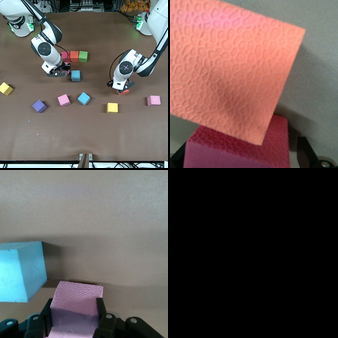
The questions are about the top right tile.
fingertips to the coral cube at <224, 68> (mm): 114
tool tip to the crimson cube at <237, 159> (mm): 78
